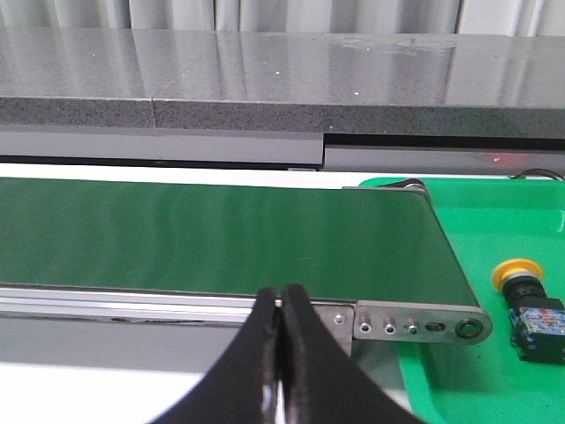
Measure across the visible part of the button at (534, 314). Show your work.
Actual size: about 8.6 cm
Opposite edges: (518, 258), (548, 363)
Size in pixels = sqrt((548 - 518)^2 + (363 - 258)^2) = 109 px
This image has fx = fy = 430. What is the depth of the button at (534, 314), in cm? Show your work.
Distance from the camera = focal length * actual size / size in pixels = 430 * 8.6 / 109 = 33.9 cm
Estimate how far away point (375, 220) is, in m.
0.351
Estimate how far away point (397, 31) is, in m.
1.099
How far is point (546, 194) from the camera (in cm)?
49.8
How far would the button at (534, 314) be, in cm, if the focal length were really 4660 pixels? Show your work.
Distance from the camera = focal length * actual size / size in pixels = 4660 * 8.6 / 109 = 367.7 cm
